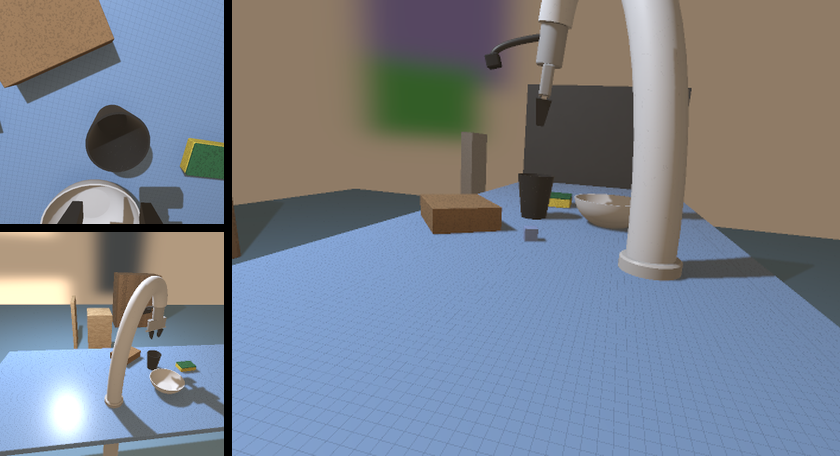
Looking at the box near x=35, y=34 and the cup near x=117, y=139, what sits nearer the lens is the box.
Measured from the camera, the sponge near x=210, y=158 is 34.3 cm away.
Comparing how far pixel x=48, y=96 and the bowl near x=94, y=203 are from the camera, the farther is the bowl near x=94, y=203.
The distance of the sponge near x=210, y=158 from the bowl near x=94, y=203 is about 25.1 cm.
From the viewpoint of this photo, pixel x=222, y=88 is 34.1 cm away.
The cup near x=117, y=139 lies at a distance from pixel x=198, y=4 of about 26.9 cm.
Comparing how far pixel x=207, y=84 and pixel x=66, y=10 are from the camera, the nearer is pixel x=66, y=10.
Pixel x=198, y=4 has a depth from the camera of 29.9 cm.
